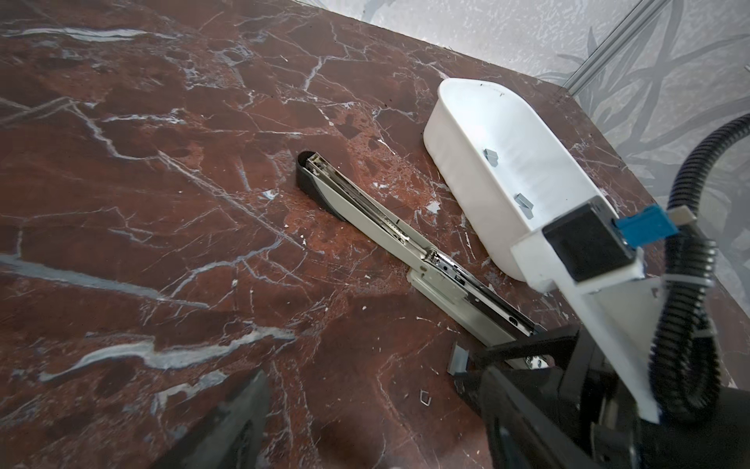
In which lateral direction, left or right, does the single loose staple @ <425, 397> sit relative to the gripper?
Right.
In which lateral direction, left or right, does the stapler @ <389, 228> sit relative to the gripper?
Right.
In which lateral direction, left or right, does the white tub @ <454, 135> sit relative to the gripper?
Right.
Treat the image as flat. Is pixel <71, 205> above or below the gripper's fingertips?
Above.
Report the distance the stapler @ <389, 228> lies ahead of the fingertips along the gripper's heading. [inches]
5.7 in.
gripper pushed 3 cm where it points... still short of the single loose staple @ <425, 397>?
Yes.
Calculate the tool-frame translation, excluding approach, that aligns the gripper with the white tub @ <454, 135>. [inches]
Right: 3.6 in, up: 1.9 in.
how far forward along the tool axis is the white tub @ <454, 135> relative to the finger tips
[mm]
237 mm.
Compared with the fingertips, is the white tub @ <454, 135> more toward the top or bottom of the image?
Top.
